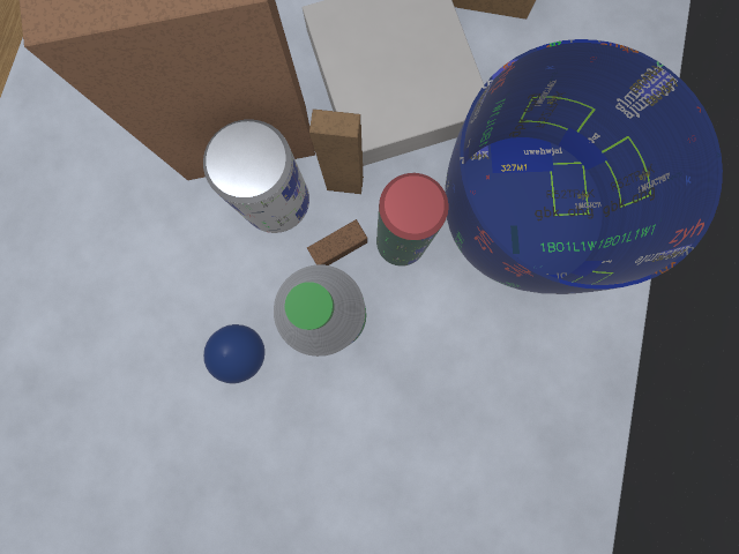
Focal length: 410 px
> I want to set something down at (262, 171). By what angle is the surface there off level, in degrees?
0 degrees
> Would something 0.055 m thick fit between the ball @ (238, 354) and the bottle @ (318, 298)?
no
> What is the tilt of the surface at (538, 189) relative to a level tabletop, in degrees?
0 degrees
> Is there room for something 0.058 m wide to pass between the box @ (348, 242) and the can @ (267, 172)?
no
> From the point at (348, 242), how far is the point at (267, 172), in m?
0.113 m
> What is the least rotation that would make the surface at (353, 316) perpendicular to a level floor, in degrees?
32 degrees
